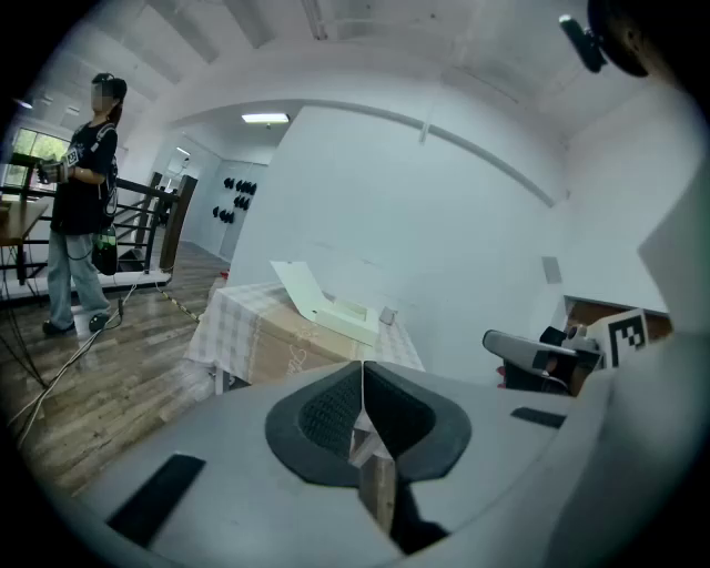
Question: What's the camera depth reading for pixel (255, 294)? No need to be exact.
Answer: 24 in

Question: Need depth of pixel (374, 301) from the camera. No need to be exact.
Answer: 41 in

Question: Quick one: depth of pixel (287, 203)? No need to be exact.
Answer: 42 in

Question: What's the z-distance of pixel (348, 240) from the camera? No need to be exact.
Answer: 41 in

Question: Estimate how far pixel (412, 186) lies from pixel (374, 301) in the physical scene. No need to be exact.
Answer: 31 in

Question: Estimate the camera's range to pixel (264, 320). No need to be exact.
Answer: 19 in

Question: How far is pixel (412, 186) from where the picture was taken? No need to be exact.
Answer: 38 in

